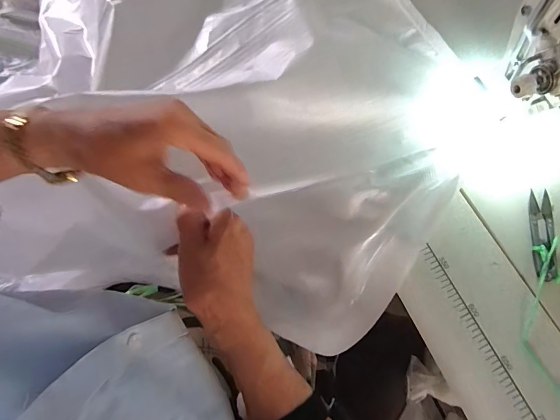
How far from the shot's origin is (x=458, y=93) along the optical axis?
0.39 meters

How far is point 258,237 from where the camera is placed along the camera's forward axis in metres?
0.46

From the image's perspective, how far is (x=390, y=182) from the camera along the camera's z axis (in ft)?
1.15

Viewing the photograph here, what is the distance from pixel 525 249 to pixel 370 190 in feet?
0.56

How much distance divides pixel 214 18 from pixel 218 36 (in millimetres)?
33

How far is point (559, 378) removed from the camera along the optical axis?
0.28 meters

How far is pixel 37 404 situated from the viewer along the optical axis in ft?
0.67

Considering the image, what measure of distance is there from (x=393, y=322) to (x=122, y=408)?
0.39 metres

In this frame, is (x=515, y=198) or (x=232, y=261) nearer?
(x=232, y=261)

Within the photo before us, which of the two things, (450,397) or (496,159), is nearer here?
(496,159)

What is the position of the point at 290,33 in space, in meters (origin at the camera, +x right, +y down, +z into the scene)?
(0.013, -0.192, 0.376)

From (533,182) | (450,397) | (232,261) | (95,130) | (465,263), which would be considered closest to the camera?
(95,130)

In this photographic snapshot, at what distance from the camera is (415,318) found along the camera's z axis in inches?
12.92

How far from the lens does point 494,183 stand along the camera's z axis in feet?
1.19

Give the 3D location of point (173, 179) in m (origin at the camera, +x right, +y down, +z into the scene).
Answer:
(-0.075, -0.022, 0.257)

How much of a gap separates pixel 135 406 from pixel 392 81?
1.209 ft

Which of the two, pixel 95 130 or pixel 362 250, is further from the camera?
pixel 362 250

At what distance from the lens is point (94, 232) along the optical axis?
1.634 ft

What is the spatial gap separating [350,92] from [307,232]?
168 mm

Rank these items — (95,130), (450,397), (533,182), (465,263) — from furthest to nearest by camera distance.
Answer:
1. (450,397)
2. (533,182)
3. (465,263)
4. (95,130)

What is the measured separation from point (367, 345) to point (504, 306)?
0.745 ft

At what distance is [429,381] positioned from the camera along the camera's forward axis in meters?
0.45

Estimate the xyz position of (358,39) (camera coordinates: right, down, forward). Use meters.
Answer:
(0.091, -0.194, 0.386)
